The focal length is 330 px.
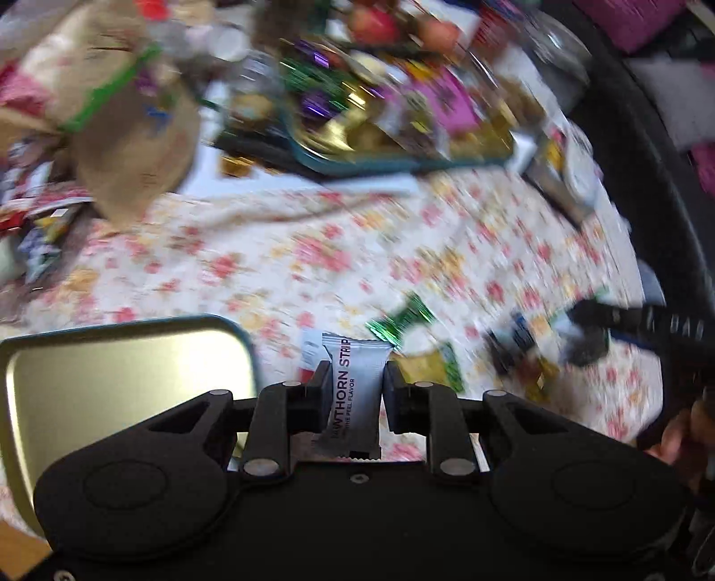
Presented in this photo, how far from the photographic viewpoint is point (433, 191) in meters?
0.34

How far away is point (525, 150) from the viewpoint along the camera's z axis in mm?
429

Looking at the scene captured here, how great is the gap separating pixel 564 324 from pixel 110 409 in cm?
37.0

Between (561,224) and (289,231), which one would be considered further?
(561,224)

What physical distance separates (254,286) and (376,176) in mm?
164

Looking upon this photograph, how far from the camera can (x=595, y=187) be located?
1.277ft

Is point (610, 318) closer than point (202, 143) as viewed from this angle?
Yes

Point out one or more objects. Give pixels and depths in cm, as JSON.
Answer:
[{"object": "green candy", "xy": [400, 320], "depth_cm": 30.4}, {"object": "white hawthorn strip packet", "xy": [355, 393], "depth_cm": 13.5}, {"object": "yellow-green packet", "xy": [431, 369], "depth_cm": 28.8}, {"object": "empty gold tin lid", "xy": [121, 389], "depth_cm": 23.0}]

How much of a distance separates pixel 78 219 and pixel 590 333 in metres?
0.45

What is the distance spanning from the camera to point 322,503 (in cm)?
5.1

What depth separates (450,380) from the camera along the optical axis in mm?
288

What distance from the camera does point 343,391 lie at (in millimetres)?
134

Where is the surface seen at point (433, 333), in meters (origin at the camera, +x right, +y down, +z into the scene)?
(0.068, 0.040, 0.308)

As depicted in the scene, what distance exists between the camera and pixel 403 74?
0.31 metres

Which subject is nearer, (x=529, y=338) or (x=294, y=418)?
(x=294, y=418)

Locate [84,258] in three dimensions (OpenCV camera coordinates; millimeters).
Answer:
(-265, -31, 237)

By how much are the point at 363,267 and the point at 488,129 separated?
0.25 meters

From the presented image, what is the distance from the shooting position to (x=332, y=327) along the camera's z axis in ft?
0.95
